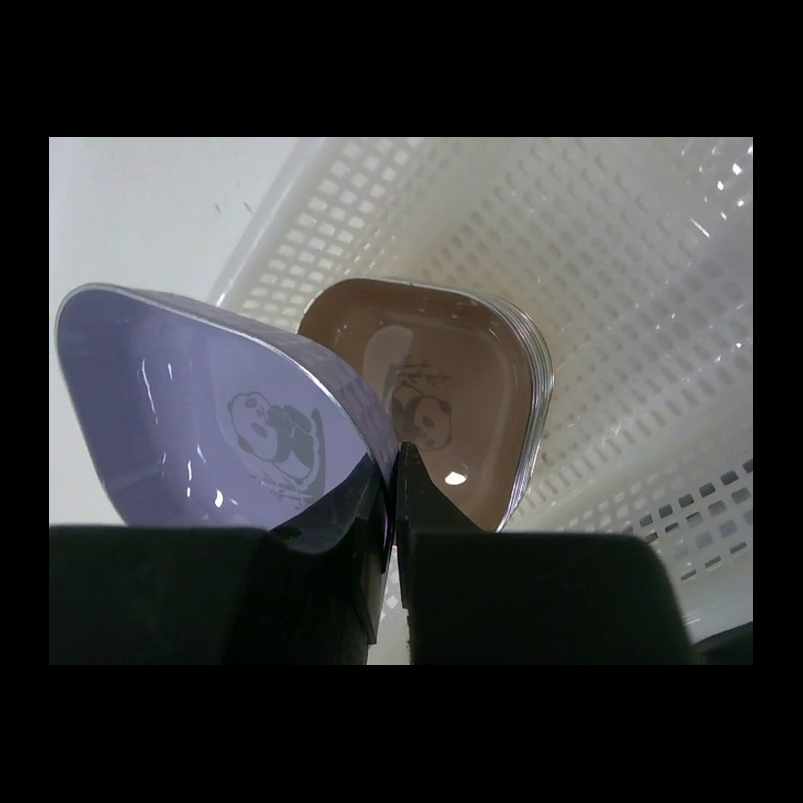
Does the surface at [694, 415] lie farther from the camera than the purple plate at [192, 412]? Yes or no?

Yes.

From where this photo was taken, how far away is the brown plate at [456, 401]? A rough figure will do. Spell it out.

Two hundred forty-eight millimetres.

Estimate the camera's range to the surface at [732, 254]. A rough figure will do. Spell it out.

Two hundred twelve millimetres.

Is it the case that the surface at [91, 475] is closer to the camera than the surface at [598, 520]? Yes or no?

No.

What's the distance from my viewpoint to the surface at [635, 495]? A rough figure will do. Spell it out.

Two hundred fifty-five millimetres.

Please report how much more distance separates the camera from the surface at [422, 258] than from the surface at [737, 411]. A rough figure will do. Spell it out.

Sixty-four millimetres.

